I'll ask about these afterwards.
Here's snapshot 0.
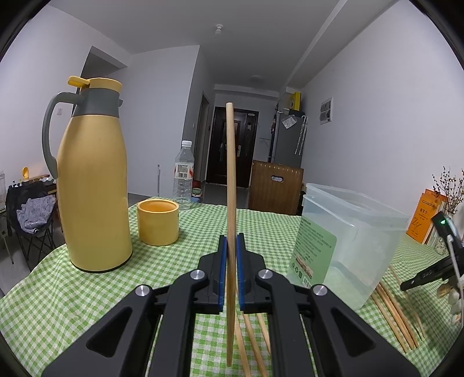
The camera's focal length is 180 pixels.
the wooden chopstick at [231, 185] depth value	13 cm
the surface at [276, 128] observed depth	289 cm
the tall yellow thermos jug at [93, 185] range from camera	20 cm
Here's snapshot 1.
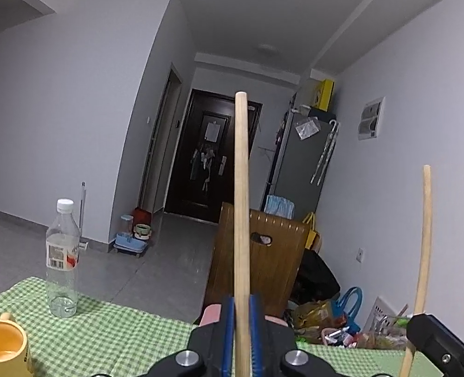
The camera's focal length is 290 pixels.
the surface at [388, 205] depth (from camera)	161 cm
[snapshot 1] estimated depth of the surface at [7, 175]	246 cm
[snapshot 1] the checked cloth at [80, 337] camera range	41 cm
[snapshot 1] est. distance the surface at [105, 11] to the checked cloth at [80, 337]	306 cm
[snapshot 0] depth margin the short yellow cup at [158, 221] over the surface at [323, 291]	27 cm
